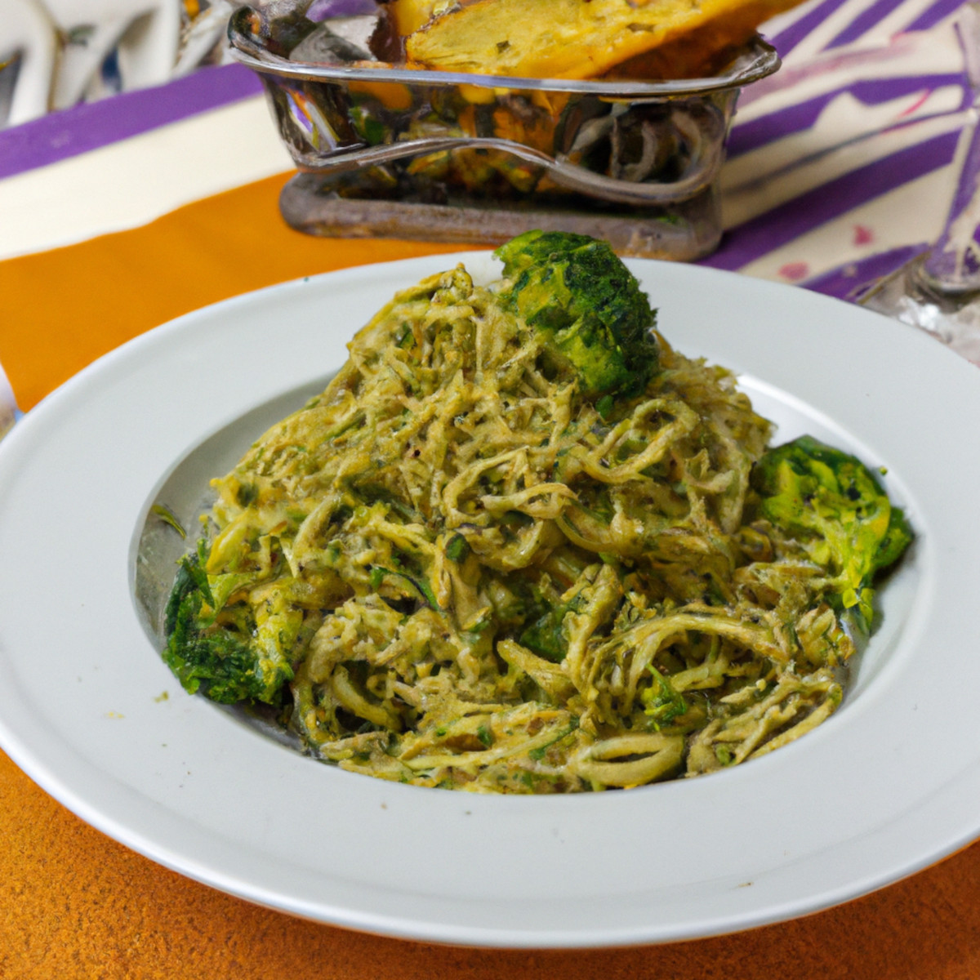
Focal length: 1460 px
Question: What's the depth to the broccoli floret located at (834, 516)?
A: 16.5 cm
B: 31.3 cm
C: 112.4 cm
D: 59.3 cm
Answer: B

